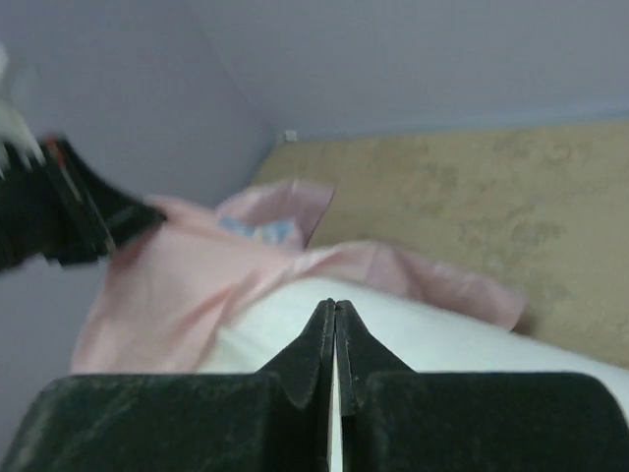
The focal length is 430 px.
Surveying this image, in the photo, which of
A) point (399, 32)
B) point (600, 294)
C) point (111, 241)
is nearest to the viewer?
point (111, 241)

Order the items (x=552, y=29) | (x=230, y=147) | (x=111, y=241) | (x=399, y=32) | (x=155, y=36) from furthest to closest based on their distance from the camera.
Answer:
(x=230, y=147) → (x=155, y=36) → (x=399, y=32) → (x=552, y=29) → (x=111, y=241)

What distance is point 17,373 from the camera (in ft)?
2.067

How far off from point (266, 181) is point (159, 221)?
18.42 inches

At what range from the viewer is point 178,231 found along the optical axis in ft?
1.306

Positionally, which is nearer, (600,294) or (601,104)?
(600,294)

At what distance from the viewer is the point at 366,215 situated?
64.9 centimetres

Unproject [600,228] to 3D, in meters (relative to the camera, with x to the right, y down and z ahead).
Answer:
(0.316, -0.008, 0.450)

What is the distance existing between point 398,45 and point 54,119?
52.2 cm

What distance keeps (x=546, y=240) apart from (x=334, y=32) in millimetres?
453

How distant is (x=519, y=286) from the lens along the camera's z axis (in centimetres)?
45.6

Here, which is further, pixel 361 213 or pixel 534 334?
pixel 361 213

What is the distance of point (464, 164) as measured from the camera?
61.4 centimetres

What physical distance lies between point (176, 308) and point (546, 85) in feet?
1.827

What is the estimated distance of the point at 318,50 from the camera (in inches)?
28.46

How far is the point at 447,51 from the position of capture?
24.04 inches

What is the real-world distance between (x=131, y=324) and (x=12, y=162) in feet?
0.506

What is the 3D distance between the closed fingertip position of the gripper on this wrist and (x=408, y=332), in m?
0.145

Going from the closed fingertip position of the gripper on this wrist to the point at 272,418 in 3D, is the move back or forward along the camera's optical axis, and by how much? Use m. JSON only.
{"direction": "back", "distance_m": 0.111}

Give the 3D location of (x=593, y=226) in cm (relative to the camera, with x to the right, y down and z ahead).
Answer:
(31.2, -1.1, 45.6)

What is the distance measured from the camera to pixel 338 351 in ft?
0.326

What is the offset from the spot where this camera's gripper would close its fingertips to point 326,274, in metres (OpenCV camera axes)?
(0.003, 0.003, 0.197)

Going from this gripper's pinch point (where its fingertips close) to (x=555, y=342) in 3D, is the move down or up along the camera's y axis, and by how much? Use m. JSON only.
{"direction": "down", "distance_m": 0.077}

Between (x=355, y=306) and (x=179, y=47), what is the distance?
67.7 cm

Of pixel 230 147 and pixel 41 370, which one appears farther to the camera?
pixel 230 147

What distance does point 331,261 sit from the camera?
351mm

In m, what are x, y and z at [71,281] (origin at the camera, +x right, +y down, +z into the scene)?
(-0.374, 0.071, 0.677)
